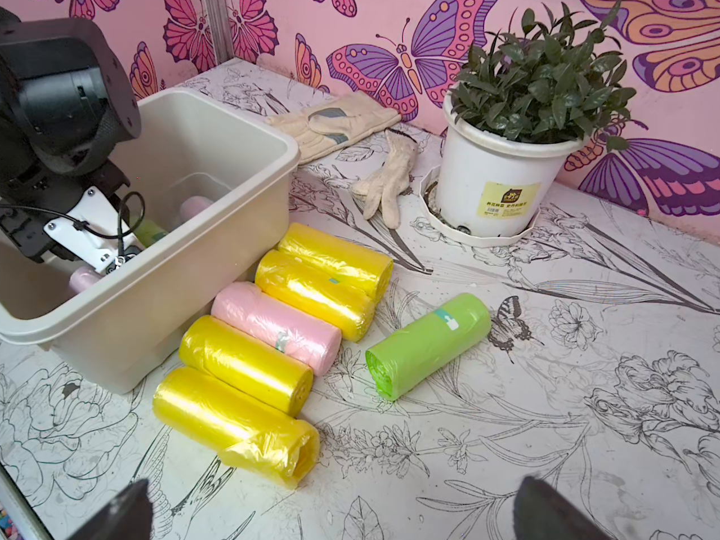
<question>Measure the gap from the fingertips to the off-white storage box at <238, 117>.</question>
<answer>~41.1 centimeters</answer>
